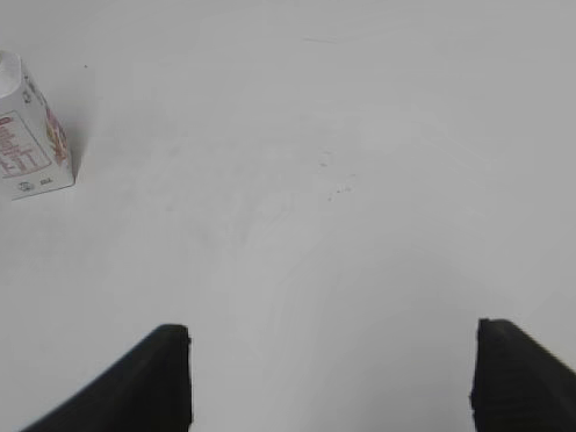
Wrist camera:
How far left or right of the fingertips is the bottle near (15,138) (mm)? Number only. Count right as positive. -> -215
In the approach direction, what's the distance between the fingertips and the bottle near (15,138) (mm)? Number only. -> 300
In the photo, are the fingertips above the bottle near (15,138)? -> no
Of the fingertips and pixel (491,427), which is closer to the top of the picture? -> the fingertips
